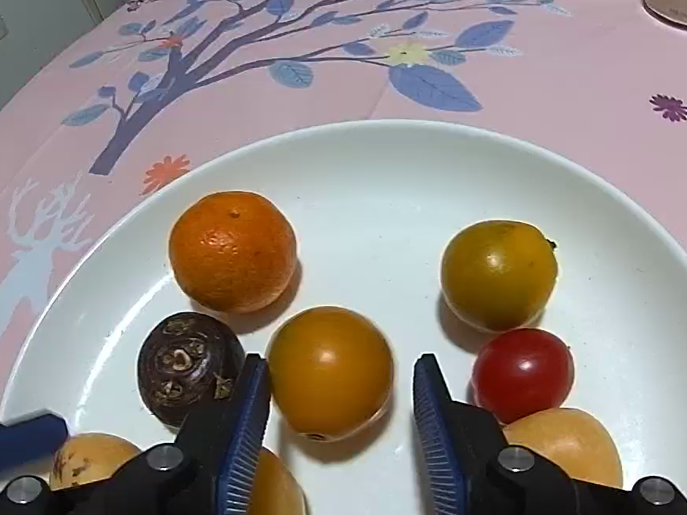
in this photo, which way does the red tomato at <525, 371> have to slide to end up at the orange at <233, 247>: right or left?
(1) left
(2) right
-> 1
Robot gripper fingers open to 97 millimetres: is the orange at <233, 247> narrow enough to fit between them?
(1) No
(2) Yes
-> 2
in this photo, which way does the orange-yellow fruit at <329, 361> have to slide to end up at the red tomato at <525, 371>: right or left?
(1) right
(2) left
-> 1
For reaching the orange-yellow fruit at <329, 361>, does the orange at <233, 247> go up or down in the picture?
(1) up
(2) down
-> 2
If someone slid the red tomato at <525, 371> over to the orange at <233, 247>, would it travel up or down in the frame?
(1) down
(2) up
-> 2
